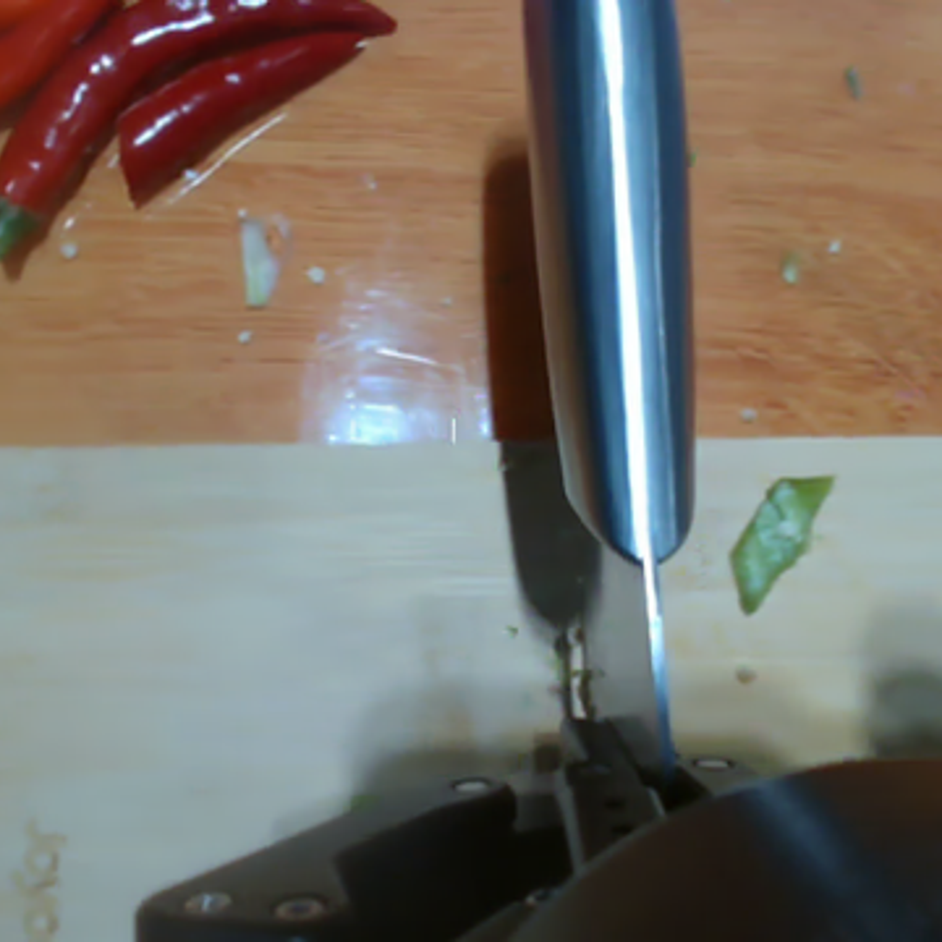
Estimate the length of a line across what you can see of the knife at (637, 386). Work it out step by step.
Real size: about 2.0 cm
Opposite edges: (552, 391), (691, 383)
Size in pixels = sqrt((691 - 552)^2 + (391 - 383)^2) = 139 px
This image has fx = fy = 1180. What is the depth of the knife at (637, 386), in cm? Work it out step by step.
Depth = focal length * real size / size in pixels = 1180 * 2.0 / 139 = 17.0 cm
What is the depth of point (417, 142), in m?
0.304
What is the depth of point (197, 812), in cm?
26.6
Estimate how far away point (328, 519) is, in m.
0.274
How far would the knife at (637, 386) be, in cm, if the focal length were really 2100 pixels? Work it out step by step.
Depth = focal length * real size / size in pixels = 2100 * 2.0 / 139 = 30.2 cm
